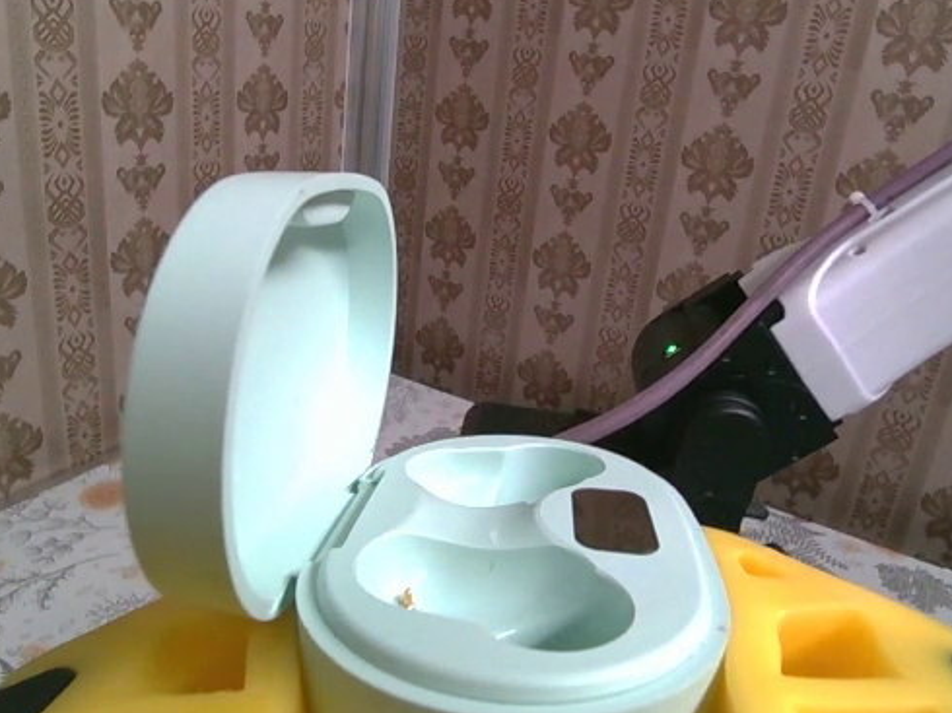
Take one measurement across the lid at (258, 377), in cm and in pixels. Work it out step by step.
Actual span ≈ 3.6 cm
Endpoints: (221, 609), (291, 173)
Apparent span = √((291 − 221)² + (609 − 173)²) = 442 px
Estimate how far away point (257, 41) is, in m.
0.731
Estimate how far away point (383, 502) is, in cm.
7.9
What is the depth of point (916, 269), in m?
0.272
